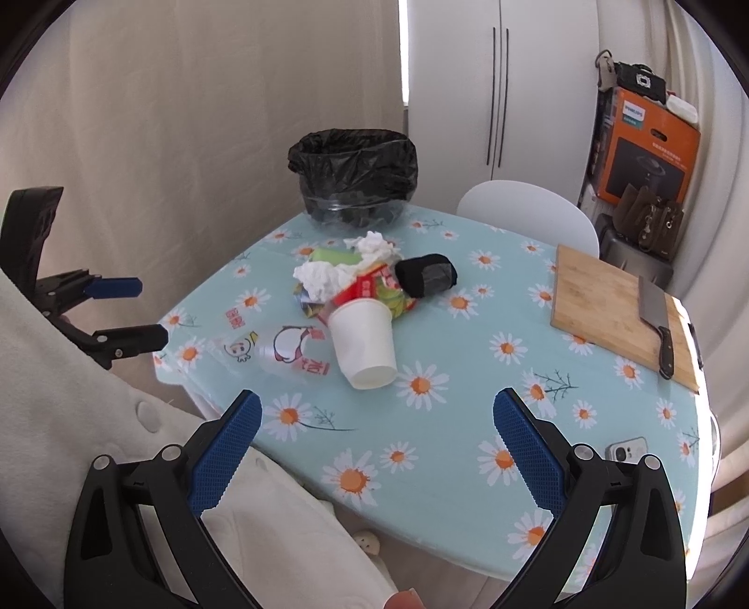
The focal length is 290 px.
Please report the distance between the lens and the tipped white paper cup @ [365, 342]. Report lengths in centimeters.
Roughly 31.0 centimeters.
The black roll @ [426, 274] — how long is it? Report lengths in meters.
It's 0.087 meters long.
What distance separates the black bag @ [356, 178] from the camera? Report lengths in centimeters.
About 45.6 centimeters.
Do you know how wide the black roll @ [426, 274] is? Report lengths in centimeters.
6.2 centimeters
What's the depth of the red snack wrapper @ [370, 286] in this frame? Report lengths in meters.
Depth: 0.383 meters.
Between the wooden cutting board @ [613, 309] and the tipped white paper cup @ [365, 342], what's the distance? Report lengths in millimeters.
They're about 429 millimeters apart.
